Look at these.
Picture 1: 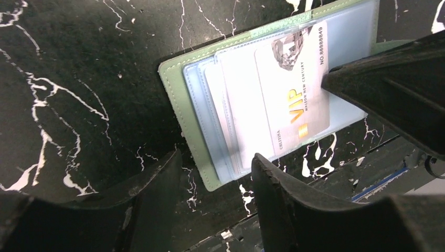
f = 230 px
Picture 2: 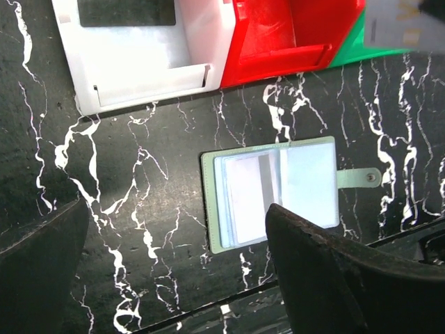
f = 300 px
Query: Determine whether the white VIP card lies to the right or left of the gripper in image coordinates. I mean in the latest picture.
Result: Right.
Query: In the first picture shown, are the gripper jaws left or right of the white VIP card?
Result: Left.
